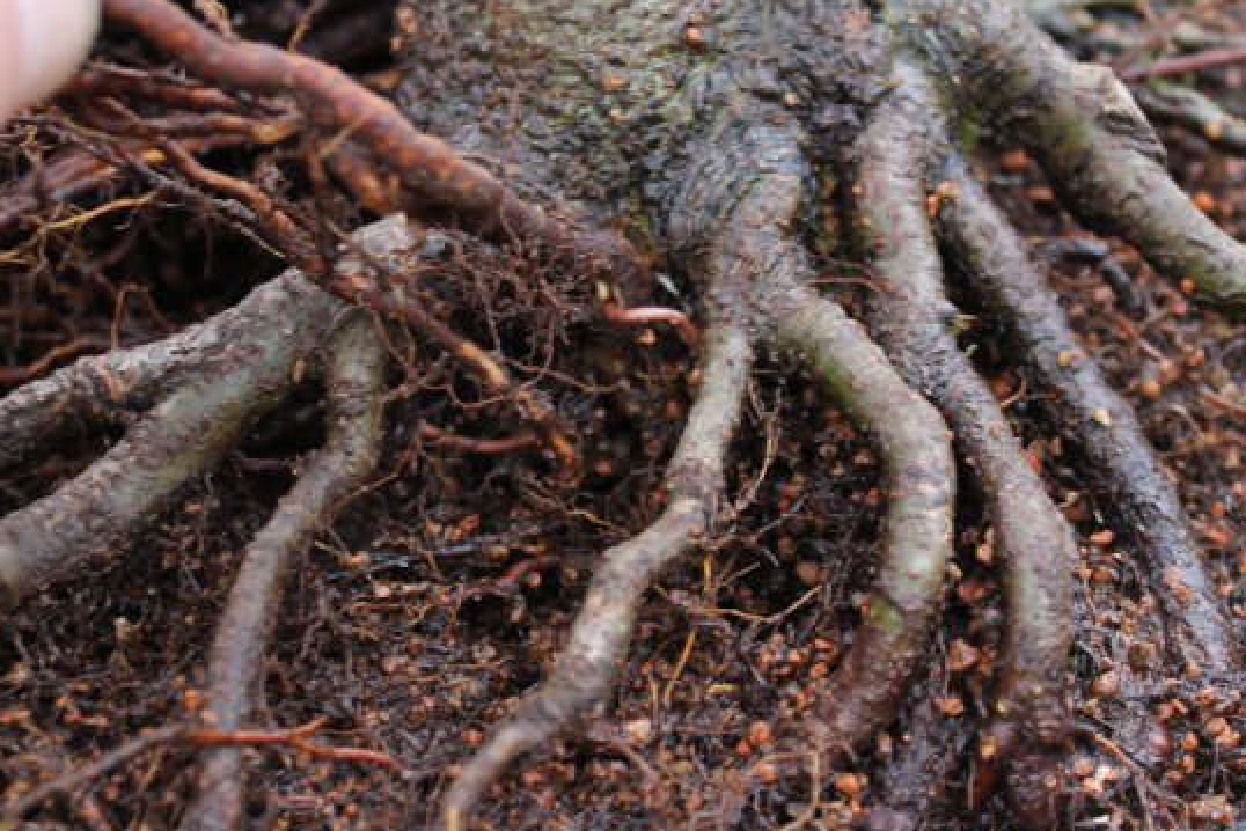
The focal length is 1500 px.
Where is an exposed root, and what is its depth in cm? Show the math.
Position in the image: (980, 452)
Opposite edges: (883, 105), (1057, 820)
Span in the image = √((1057 - 883)² + (820 - 105)²) = 736 px
Physical span ≈ 6.5 cm
Distance = focal length × physical span / span in the image = 1500 × 6.5 / 736 = 13.2 cm
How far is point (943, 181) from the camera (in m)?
0.148
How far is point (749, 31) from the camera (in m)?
0.144
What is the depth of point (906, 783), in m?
0.126
